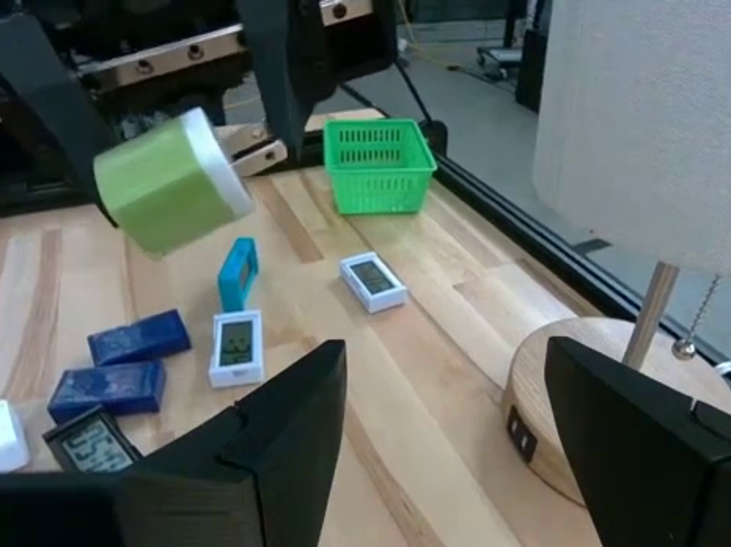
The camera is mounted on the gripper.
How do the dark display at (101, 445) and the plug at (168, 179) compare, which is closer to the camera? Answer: plug
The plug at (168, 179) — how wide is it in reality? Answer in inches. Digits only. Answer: 1.4
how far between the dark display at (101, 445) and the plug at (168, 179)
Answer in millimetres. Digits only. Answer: 230
